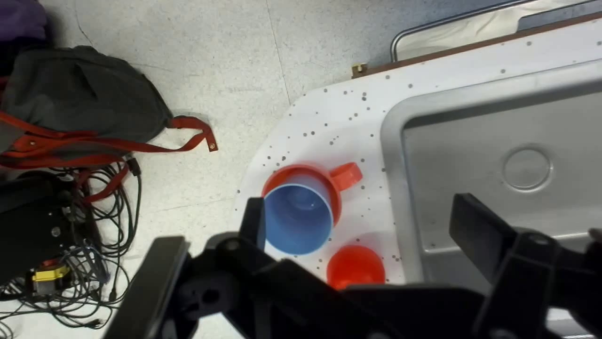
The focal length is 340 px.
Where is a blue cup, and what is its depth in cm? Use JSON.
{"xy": [299, 219], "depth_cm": 23.2}
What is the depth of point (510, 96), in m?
0.243
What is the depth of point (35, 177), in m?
0.901
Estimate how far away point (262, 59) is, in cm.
81.5
